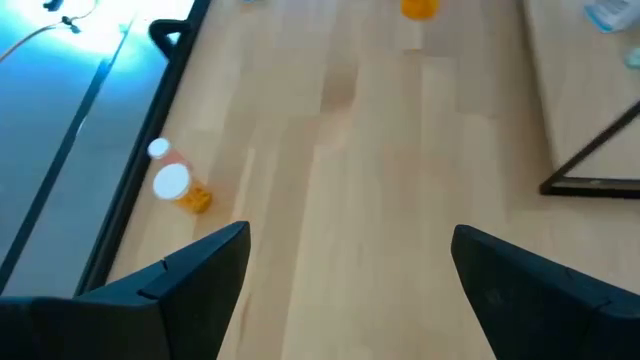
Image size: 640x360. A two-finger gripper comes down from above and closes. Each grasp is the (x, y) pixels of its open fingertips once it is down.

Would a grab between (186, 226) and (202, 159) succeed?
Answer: Yes

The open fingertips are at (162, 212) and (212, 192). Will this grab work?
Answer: Yes

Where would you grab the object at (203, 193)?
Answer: [[167, 212], [202, 170]]

